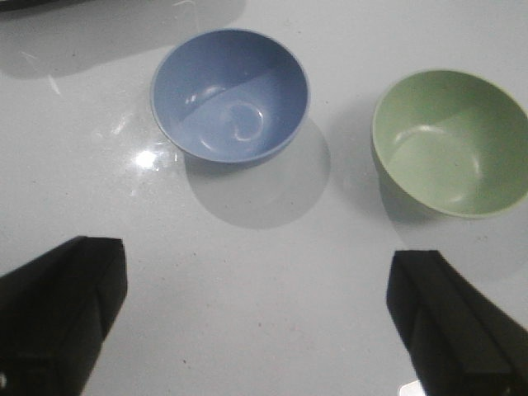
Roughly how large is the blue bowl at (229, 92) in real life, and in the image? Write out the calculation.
Actual size ≈ 13.3 cm
Edges: (151, 96), (308, 96)
Size in pixels = 308 - 151 = 157 px
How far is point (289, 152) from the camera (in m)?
0.385
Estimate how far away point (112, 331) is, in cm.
31.7
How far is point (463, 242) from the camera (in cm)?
35.1
